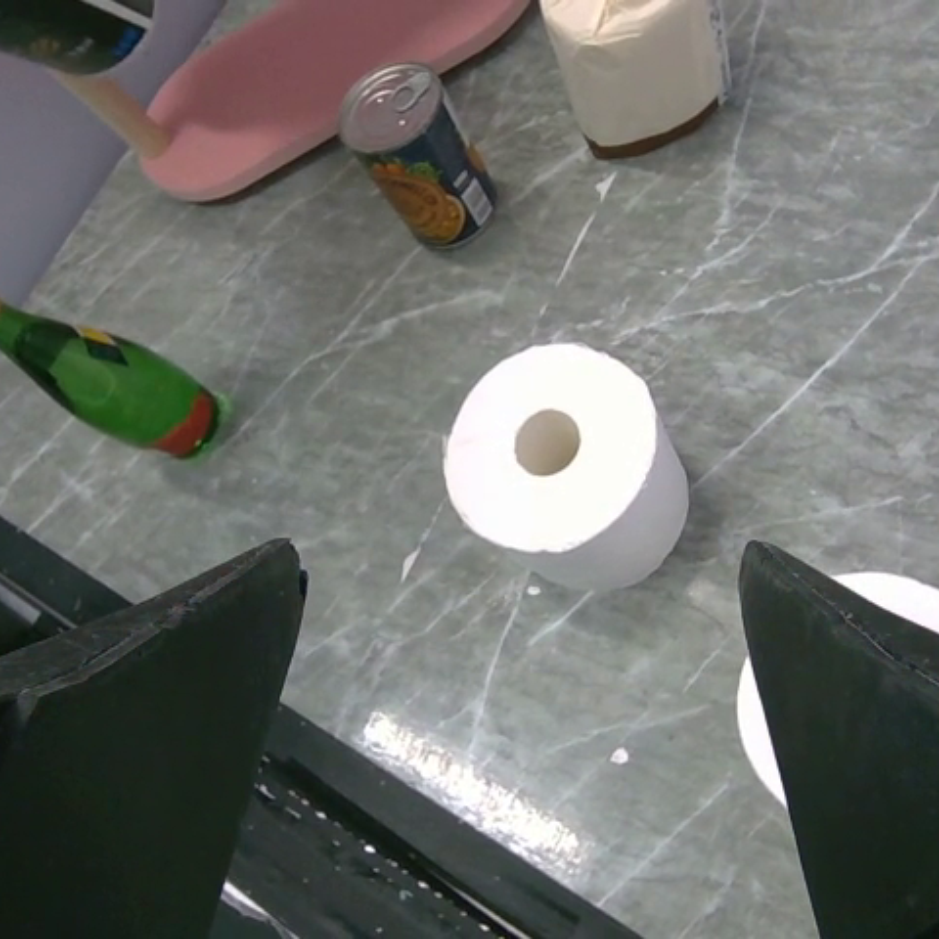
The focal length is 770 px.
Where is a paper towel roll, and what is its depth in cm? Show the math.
Pixel: (562, 468)
Opposite edges: (468, 395), (679, 533)
Size in the image = √((679 − 468)² + (533 − 395)²) = 252 px
Actual size ≈ 14.0 cm
Depth = focal length × actual size / size in the image = 770 × 14.0 / 252 = 42.8 cm
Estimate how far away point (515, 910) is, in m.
0.41
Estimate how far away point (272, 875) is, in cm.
45.4
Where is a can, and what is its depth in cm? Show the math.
Pixel: (398, 118)
Opposite edges: (365, 76), (482, 228)
Size in the image = √((482 − 365)² + (228 − 76)²) = 192 px
Actual size ≈ 12.5 cm
Depth = focal length × actual size / size in the image = 770 × 12.5 / 192 = 50.1 cm
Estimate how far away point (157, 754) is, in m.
0.10
